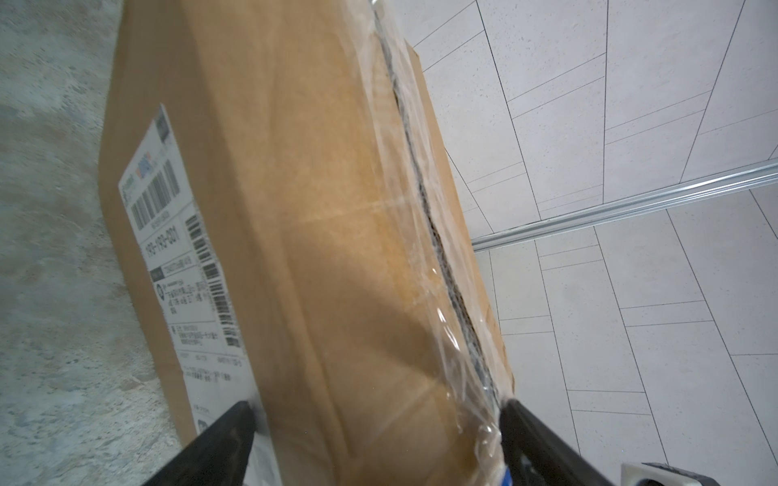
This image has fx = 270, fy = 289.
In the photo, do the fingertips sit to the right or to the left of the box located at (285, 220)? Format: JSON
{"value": "right"}
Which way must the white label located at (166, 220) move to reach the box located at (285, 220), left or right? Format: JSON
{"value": "right"}
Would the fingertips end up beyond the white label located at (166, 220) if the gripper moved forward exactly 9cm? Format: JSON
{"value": true}
